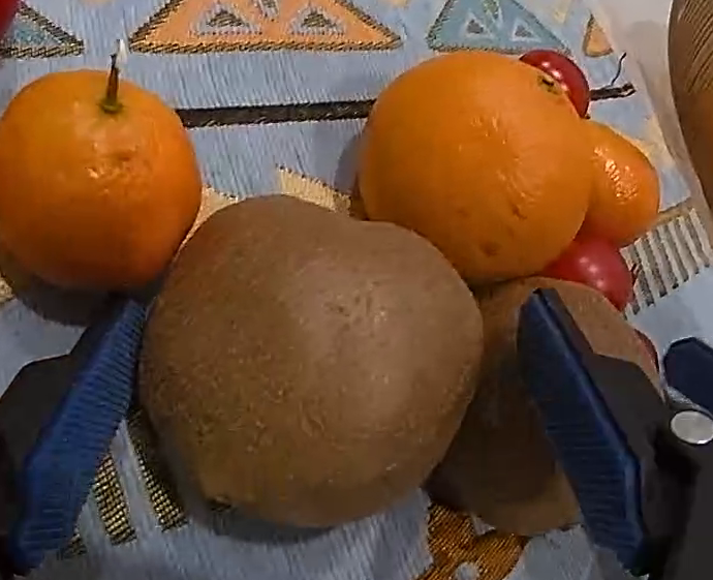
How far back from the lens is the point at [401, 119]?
About 13.8 cm from the camera.

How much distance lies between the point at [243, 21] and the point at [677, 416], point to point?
roughly 14.4 cm

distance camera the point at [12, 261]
11.2 cm, roughly.

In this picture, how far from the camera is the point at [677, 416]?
It's about 8.1 cm away.

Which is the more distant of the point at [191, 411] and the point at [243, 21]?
The point at [243, 21], it's more distant.

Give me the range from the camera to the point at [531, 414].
The depth is 12.3 cm.

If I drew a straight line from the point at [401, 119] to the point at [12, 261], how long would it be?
Around 8.8 cm, point to point.

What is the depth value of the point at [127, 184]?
9.7 cm, roughly.

